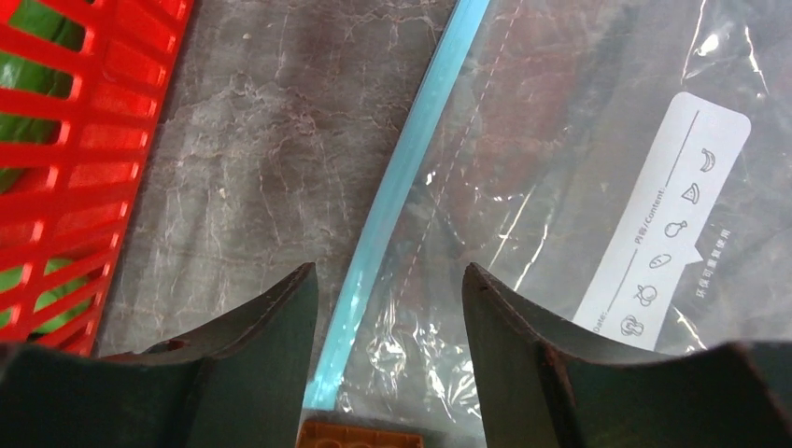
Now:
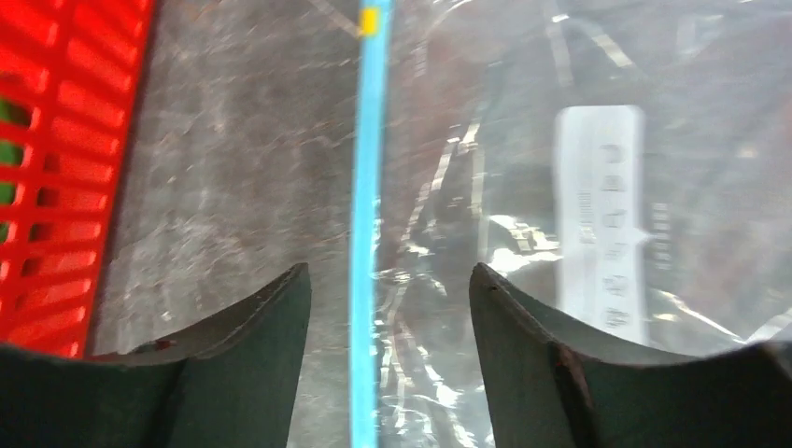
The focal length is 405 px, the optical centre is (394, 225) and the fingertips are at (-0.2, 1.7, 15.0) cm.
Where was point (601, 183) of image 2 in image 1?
[683, 188]
